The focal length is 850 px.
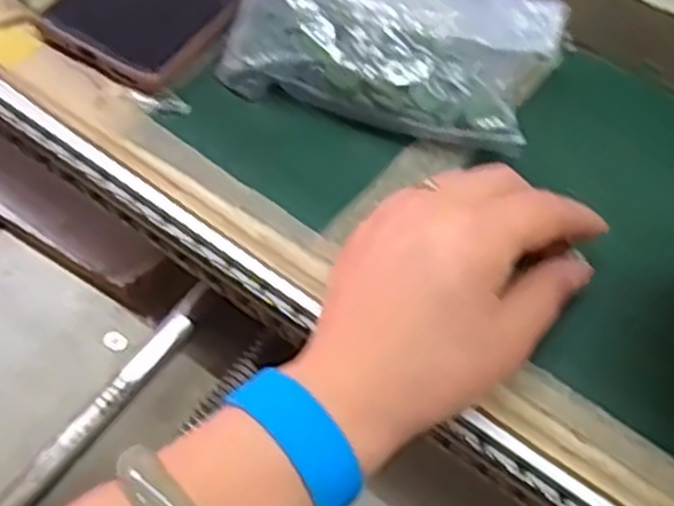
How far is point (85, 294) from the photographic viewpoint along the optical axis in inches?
19.18

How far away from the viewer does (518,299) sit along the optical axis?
1.022 feet

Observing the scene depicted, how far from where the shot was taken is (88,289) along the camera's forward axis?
1.602 feet

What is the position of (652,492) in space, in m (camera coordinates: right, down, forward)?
(0.120, 0.091, 0.314)

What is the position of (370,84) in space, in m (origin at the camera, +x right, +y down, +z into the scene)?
(0.016, -0.077, 0.385)

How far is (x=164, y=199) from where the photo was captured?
389 millimetres

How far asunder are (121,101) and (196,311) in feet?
0.370

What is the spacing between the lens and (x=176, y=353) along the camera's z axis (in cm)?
43.8

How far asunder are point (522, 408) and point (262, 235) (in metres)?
0.130

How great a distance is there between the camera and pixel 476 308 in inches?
11.59

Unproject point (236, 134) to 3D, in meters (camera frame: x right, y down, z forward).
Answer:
(-0.048, -0.058, 0.418)

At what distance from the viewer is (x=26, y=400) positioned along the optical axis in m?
0.467

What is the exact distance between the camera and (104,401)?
0.419m

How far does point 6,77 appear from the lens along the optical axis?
1.403 feet
